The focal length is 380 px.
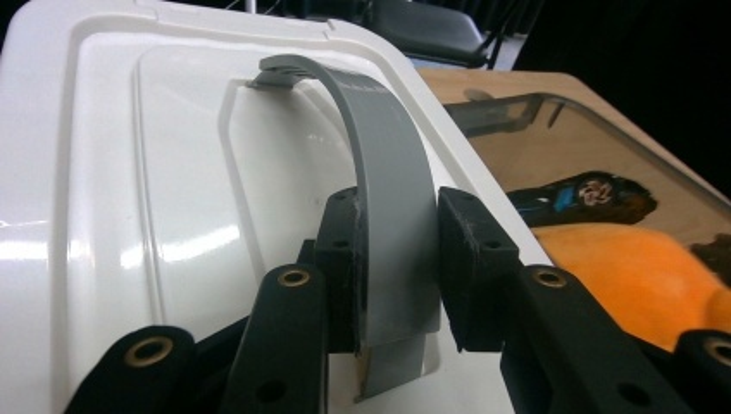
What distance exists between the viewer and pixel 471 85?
1.851 feet

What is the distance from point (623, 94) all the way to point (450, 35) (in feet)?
1.78

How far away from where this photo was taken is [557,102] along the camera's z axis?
0.955 feet

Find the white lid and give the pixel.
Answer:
[173,173]

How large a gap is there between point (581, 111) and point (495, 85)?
31.0 centimetres

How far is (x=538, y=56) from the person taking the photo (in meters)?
1.31

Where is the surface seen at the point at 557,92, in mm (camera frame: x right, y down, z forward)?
(311, -186, 603)

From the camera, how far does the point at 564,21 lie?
1.22 m

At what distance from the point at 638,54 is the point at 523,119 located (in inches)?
42.40

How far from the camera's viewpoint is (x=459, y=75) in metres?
0.58

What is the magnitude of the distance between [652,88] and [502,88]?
2.520 feet

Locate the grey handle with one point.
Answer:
(388,173)

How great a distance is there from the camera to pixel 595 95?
2.035ft

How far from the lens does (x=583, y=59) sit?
1194mm

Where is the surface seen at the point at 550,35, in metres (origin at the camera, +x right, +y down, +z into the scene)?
(0.627, -0.583, 1.259)

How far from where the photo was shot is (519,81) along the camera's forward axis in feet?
1.99
